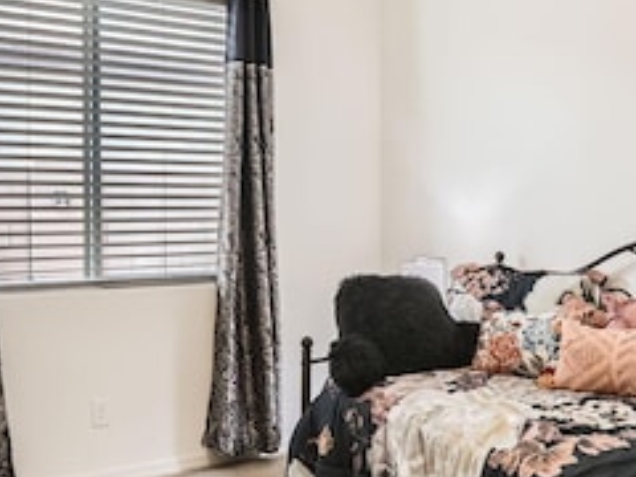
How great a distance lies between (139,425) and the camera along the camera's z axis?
3665 millimetres

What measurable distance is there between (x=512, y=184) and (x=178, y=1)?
1.72m

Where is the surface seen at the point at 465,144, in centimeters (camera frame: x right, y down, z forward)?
(70, -44, 374)

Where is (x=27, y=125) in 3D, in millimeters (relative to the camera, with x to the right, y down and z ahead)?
(-1164, -456, 3469)

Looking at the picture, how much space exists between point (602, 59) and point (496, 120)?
0.63 meters

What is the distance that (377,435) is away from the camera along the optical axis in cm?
249

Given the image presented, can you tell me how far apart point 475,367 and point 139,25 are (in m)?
2.11

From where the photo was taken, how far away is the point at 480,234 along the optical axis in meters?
3.66

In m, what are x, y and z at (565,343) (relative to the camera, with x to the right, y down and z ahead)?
(0.82, 0.35, 2.59)

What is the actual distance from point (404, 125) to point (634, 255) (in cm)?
155

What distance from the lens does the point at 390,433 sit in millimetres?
2431

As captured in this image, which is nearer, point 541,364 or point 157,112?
point 541,364

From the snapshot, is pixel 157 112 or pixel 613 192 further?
pixel 157 112

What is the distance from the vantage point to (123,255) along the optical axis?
3.68 metres

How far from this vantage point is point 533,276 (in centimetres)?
309

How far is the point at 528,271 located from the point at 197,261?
1524 mm

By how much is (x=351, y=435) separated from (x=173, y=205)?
1605mm

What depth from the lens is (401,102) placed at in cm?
415

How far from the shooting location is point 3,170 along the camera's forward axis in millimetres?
3424

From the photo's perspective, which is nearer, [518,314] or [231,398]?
[518,314]

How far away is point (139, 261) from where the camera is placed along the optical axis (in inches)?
146
